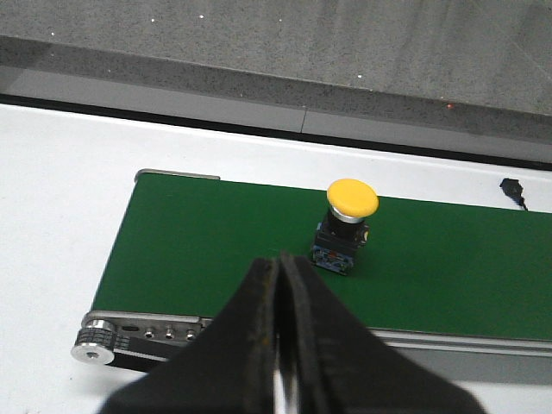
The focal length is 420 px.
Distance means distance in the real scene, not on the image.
the spot at pixel (265, 310) to the spot at pixel (430, 79) dist: 0.595 meters
which farther the spot at pixel (265, 310) or the spot at pixel (471, 297): The spot at pixel (471, 297)
the yellow button at (353, 198) depth (from camera): 0.313 meters
depth at the spot at pixel (183, 210): 0.381 meters
the spot at pixel (448, 222) distance to camera: 0.422 meters
the spot at pixel (515, 43) farther than the spot at pixel (67, 18) by: 0.211 meters
straight-line distance the spot at pixel (183, 210) to the yellow button at (353, 198): 0.156 meters
the spot at pixel (430, 79) distance from viewpoint: 0.606 meters
